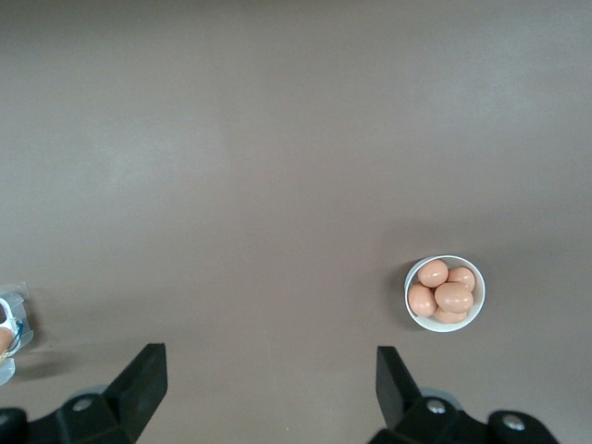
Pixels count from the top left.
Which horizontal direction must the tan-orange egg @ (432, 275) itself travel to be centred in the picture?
Left.

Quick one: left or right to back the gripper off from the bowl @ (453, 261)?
Left.

